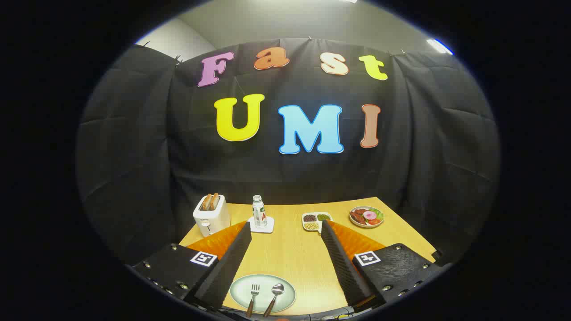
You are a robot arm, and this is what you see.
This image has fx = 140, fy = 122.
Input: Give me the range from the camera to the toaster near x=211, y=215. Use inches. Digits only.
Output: 17.3
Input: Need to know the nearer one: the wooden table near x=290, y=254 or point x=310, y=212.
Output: wooden table near x=290, y=254
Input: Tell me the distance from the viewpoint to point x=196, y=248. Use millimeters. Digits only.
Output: 73
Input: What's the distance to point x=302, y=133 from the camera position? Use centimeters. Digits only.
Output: 74.8
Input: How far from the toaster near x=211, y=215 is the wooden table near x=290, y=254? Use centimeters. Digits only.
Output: 34.9
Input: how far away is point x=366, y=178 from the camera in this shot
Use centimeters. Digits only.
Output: 84.8
